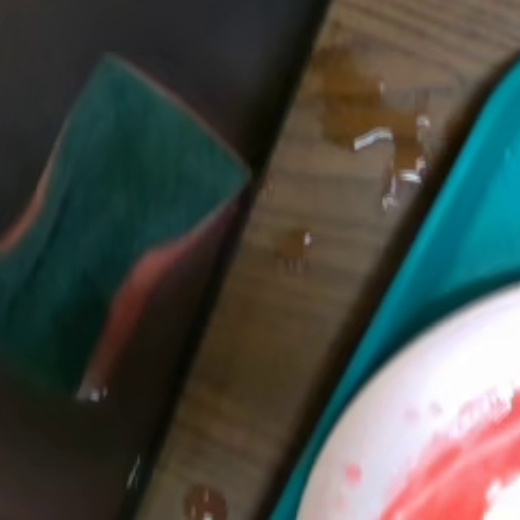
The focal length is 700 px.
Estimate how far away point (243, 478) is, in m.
0.229
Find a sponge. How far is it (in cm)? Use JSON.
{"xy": [142, 179], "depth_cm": 19.5}
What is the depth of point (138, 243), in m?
0.199
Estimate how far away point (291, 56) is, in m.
0.213
